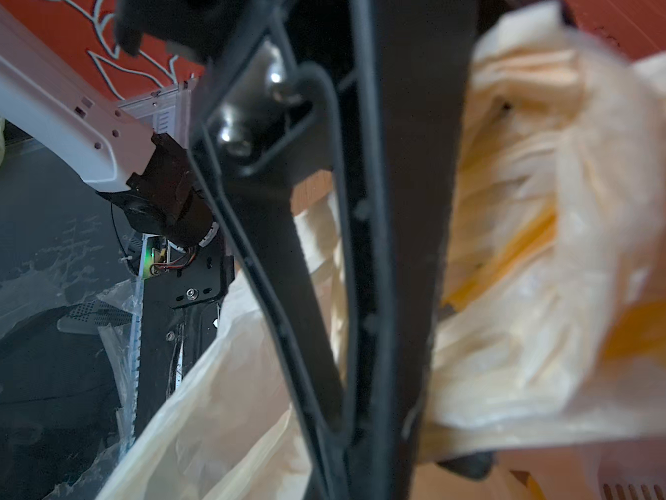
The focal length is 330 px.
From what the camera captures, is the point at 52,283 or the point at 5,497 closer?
the point at 5,497

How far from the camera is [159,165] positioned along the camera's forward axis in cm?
33.8

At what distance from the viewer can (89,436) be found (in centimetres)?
39.9

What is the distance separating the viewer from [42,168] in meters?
0.595

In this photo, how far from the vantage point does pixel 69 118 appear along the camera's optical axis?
0.880ft

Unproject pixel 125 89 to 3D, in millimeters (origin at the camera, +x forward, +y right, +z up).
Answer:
(629, -384, 280)

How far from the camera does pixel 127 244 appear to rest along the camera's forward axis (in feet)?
1.607

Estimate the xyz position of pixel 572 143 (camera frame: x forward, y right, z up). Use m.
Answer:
(0.045, 0.035, 0.014)

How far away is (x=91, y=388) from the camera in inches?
16.52

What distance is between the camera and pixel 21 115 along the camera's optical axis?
10.19 inches

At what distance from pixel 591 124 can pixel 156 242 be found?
1.678 feet

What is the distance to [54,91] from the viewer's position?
25.5cm

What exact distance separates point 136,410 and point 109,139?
0.275m

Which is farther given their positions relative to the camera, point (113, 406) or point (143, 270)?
point (143, 270)

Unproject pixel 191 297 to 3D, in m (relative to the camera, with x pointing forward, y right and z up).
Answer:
(0.428, -0.173, -0.053)

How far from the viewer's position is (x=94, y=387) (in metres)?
0.419

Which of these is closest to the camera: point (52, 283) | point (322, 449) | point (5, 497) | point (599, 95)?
point (599, 95)

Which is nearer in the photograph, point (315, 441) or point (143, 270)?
point (315, 441)

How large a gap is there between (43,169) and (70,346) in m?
0.327

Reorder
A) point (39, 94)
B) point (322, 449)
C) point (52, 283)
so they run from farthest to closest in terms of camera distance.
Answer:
1. point (52, 283)
2. point (39, 94)
3. point (322, 449)

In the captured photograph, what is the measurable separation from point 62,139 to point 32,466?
34.3 cm

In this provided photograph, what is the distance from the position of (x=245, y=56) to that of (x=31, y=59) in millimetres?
286

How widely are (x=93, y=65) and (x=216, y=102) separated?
70.5 centimetres
